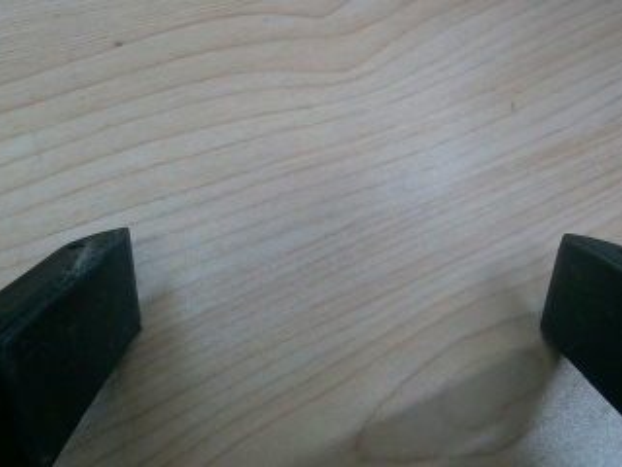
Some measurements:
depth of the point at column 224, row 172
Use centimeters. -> About 11.4 centimeters from the camera.
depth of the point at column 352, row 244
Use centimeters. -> About 10.6 centimeters from the camera.
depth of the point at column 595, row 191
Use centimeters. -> About 11.4 centimeters from the camera.
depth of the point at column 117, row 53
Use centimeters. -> About 13.1 centimeters from the camera.
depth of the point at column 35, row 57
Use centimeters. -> About 13.0 centimeters from the camera.
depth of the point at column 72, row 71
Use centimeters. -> About 12.7 centimeters from the camera.
